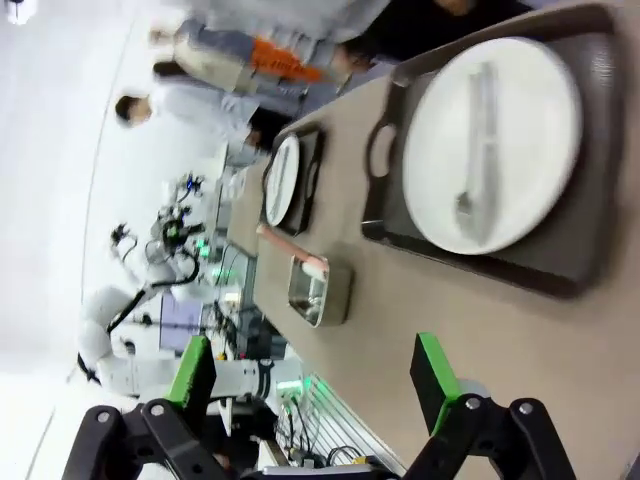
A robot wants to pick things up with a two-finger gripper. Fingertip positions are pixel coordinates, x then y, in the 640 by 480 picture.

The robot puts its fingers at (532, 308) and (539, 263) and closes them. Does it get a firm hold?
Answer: Yes

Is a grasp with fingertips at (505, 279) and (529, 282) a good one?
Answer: No

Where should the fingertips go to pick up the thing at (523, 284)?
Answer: [[518, 311], [523, 253]]

